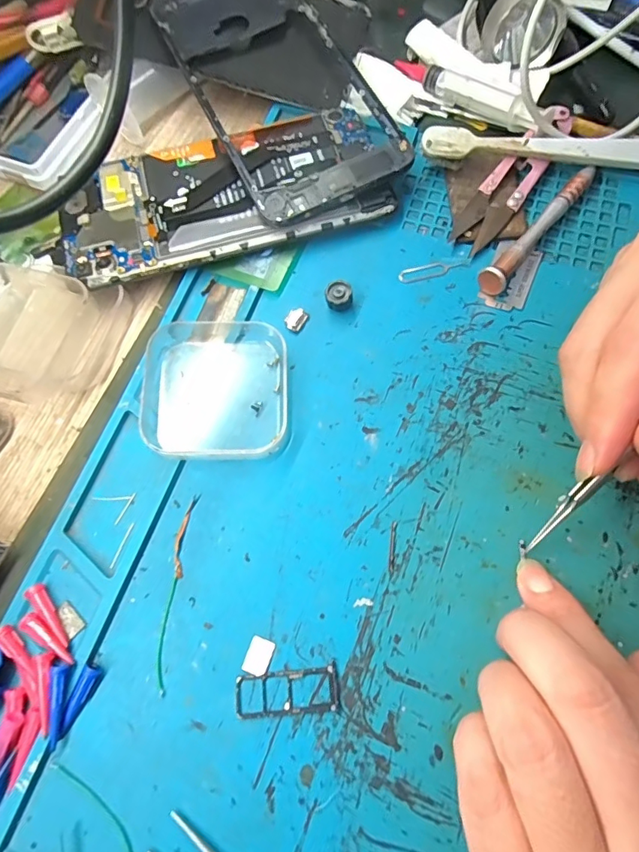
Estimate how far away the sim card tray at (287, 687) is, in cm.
17.5
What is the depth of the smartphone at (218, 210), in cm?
24.7
